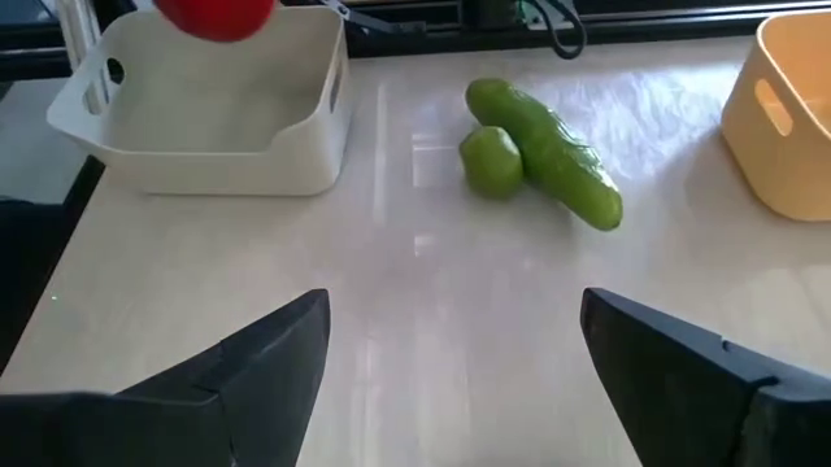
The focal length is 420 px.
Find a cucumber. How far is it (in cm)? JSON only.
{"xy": [561, 161], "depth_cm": 29.7}
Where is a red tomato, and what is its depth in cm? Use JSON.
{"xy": [217, 20], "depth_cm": 22.5}
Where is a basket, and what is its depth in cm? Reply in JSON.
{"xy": [223, 118], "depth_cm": 39.5}
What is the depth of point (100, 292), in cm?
31.1
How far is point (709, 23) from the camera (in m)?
0.410
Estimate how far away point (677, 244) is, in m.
0.302
